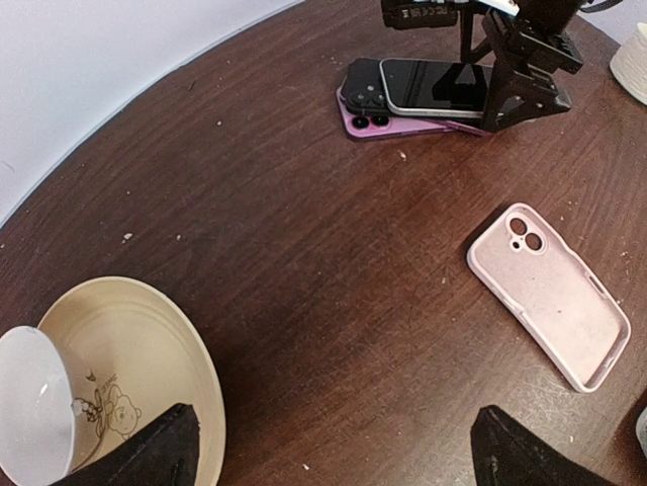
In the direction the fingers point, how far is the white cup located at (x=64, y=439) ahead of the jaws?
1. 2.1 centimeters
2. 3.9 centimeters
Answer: 2
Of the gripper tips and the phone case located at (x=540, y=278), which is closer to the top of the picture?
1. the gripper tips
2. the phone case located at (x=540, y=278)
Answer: 2
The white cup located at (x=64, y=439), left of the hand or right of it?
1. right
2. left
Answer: 2
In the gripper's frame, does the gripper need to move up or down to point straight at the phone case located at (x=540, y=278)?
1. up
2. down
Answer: 2
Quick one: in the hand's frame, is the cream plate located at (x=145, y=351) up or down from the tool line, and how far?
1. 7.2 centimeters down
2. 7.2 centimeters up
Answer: 1
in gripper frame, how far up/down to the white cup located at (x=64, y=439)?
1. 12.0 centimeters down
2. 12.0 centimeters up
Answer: 1
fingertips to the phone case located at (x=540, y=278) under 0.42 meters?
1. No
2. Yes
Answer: 2
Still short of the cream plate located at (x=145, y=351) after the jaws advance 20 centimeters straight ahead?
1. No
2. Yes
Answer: 1
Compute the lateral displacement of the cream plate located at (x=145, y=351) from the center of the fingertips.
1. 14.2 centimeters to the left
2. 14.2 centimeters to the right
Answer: 1
